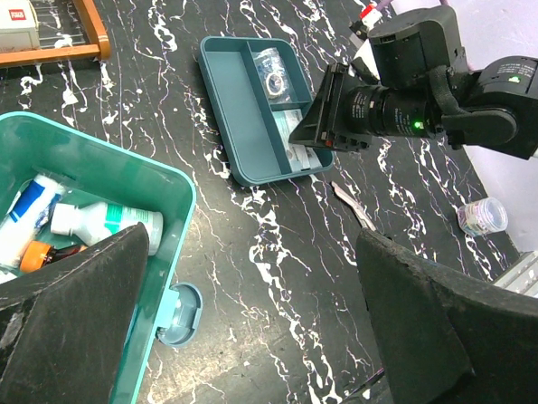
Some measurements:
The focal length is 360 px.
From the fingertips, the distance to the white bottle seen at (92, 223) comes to 23 cm.
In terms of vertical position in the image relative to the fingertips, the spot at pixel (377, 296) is further down.
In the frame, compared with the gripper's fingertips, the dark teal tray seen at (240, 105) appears higher.
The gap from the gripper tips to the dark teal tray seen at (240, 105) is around 37 cm.
